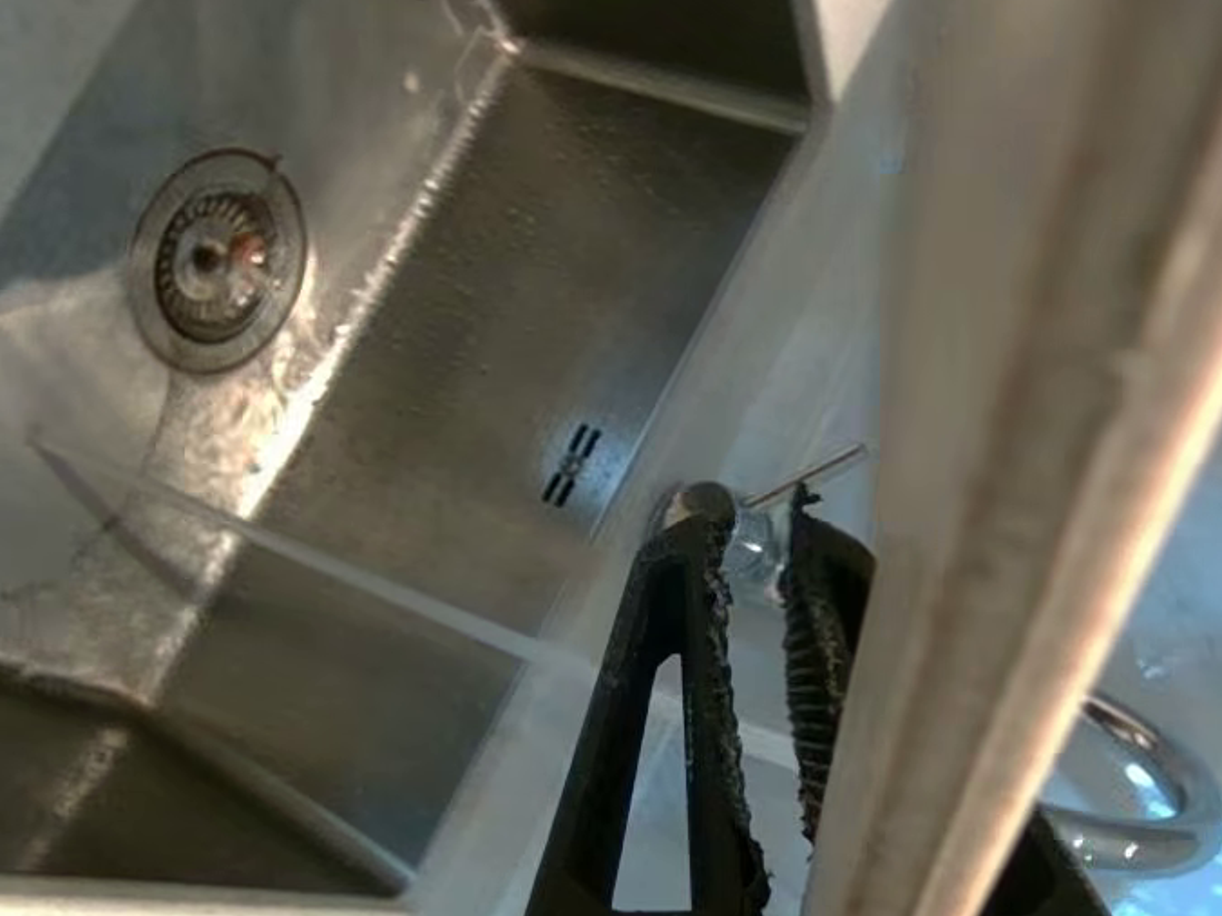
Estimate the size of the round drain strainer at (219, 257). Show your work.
Actual size ≈ 11.1 cm
Edge pixels: (168, 360), (267, 161)
Size in pixels = √((267 − 168)² + (360 − 161)²) = 222 px
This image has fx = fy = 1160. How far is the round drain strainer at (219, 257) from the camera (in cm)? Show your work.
Depth = focal length × actual size / size in pixels = 1160 × 11.1 / 222 = 58.0 cm
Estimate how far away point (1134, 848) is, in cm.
48.3
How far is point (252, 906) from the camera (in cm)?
45.3
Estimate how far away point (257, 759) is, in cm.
61.6
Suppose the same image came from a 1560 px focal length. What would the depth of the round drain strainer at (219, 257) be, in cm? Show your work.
Depth = focal length × actual size / size in pixels = 1560 × 11.1 / 222 = 78.0 cm
